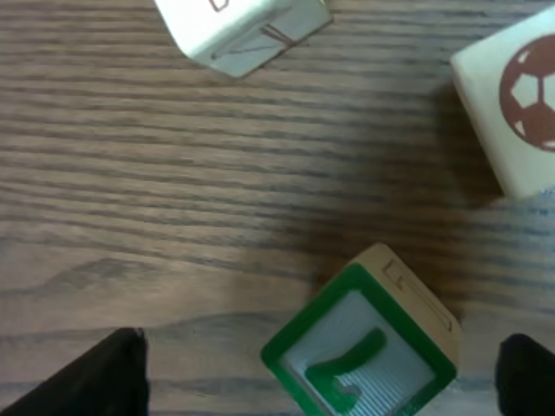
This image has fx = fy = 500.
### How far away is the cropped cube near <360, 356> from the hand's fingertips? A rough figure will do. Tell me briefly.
approx 5 mm

